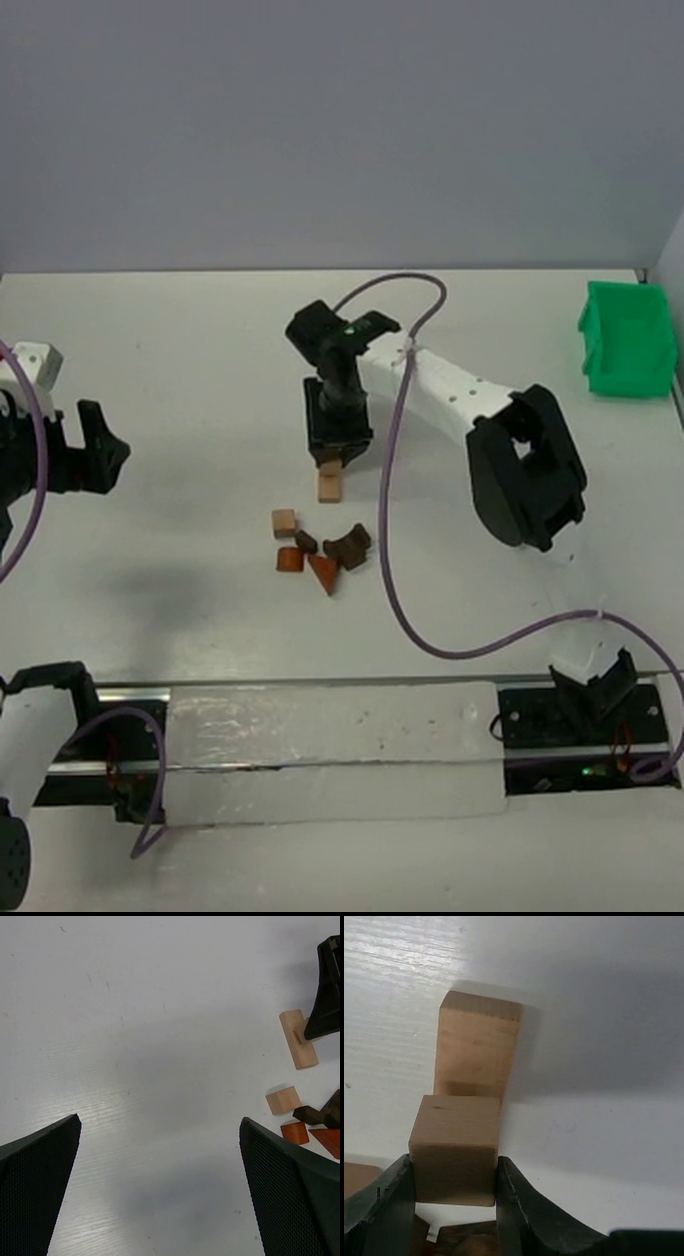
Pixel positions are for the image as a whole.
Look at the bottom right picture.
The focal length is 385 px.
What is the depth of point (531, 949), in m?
0.132
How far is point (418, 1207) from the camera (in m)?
0.243
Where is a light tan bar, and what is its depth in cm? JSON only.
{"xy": [478, 1043], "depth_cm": 14.4}
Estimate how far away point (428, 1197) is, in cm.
14.1
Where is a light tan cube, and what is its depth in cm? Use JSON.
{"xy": [453, 1141], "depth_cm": 12.5}
